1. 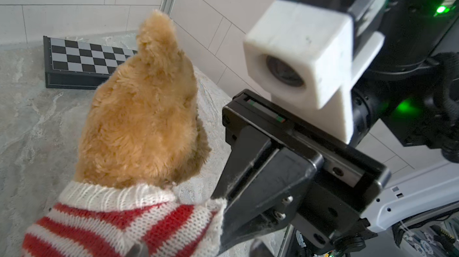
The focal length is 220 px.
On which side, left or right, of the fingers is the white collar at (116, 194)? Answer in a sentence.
To center on the white collar at (116, 194), the arm must translate left.
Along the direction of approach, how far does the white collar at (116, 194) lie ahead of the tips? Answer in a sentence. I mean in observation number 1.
Moving straight along its axis, the tool tip reaches the level of the white collar at (116, 194) after 3.4cm.
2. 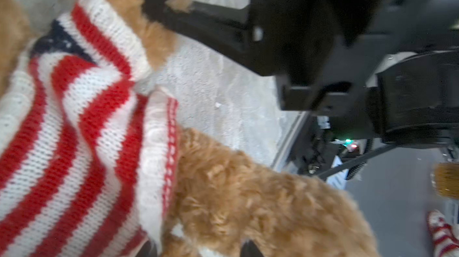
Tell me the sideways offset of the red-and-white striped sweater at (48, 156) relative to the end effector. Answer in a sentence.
The horizontal offset in the image from the tool tip to the red-and-white striped sweater at (48, 156) is 6.0cm left.
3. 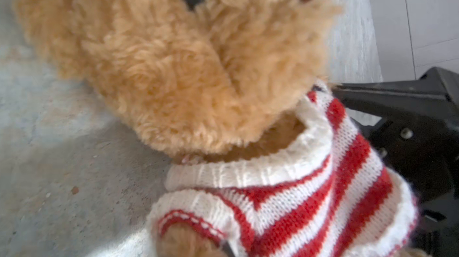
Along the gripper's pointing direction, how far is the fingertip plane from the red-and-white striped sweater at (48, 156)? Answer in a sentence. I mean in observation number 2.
Counting only the direction the gripper points, the red-and-white striped sweater at (48, 156) is ahead of the jaw tips by 1.5cm.
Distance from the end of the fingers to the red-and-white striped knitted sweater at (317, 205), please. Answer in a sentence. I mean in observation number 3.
The red-and-white striped knitted sweater at (317, 205) is located 5.7cm from the end effector's fingertips.
